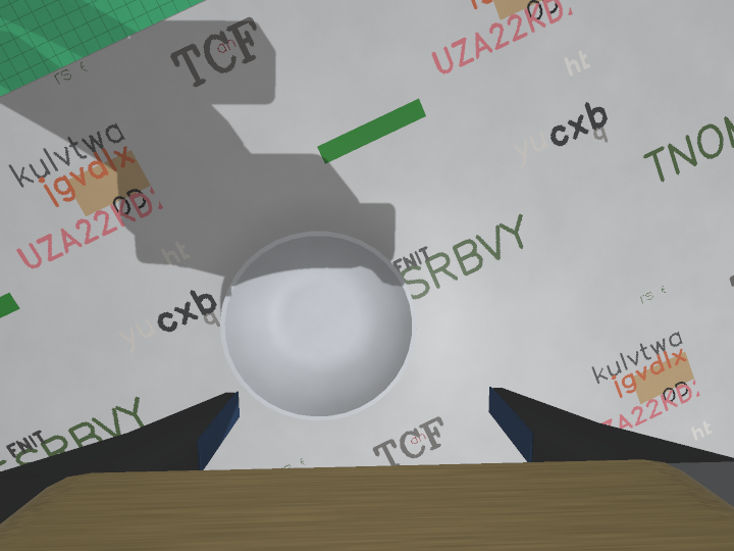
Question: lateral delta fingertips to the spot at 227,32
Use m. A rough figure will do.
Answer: 0.09 left

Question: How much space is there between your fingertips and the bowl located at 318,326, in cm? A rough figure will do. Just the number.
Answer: 12

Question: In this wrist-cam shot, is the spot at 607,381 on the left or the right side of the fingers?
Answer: right

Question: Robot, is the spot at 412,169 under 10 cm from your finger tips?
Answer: No

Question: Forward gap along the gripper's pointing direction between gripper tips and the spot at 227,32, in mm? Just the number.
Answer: 116

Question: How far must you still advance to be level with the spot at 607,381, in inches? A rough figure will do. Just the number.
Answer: 5

